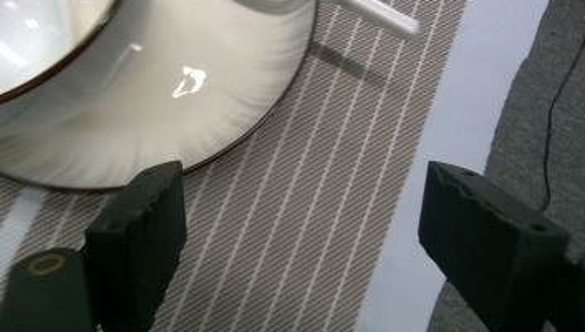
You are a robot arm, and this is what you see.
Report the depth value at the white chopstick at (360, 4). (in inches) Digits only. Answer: 5.9
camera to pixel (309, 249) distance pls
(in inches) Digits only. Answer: 6.7
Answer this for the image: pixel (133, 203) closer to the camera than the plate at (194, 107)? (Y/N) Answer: Y
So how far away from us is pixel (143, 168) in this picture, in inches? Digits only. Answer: 5.8
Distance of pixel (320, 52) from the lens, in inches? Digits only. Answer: 7.3
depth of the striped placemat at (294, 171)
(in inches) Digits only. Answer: 6.8
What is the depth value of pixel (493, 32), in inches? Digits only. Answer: 7.9
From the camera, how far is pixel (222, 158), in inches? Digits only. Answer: 6.7
